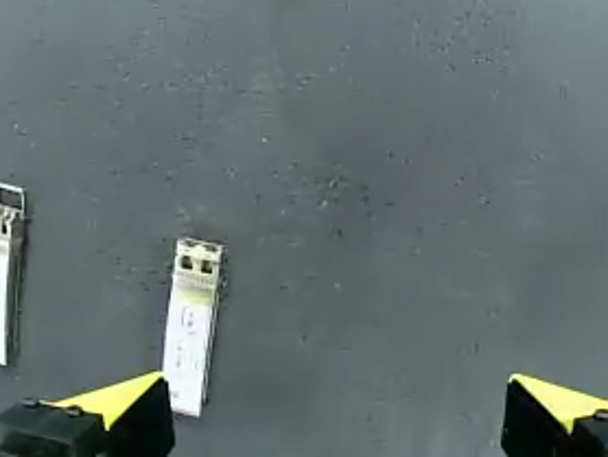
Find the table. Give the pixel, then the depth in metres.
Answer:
(337, 116), 0.143 metres

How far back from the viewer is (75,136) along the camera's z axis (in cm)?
14.3

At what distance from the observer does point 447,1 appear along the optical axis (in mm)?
142

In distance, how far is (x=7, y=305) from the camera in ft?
0.458

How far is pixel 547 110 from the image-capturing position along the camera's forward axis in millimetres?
143

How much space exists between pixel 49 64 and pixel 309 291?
124 mm

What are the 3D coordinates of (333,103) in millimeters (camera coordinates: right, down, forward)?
(9, -40, 143)

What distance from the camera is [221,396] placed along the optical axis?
0.146 meters

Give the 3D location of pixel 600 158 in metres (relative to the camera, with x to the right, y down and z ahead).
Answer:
(0.110, -0.025, 0.144)

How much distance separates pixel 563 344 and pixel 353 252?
0.284 ft

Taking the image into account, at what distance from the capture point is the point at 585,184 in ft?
0.474

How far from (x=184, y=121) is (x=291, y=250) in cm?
5.4

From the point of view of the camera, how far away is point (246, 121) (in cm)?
14.3

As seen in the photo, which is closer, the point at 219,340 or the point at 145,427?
the point at 145,427

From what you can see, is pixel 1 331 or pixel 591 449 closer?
pixel 591 449

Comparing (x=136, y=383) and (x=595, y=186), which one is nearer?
(x=136, y=383)

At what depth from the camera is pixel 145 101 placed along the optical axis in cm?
14.3

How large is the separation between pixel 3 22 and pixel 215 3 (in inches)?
3.55
